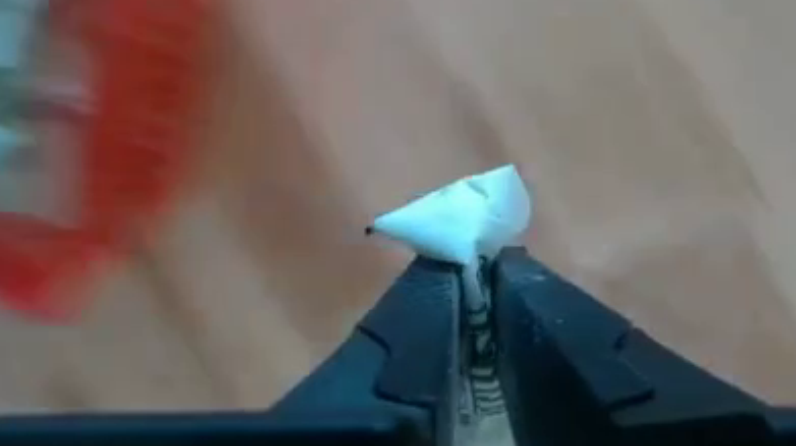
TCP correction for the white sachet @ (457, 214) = left by 0.004 meters; up by 0.011 meters
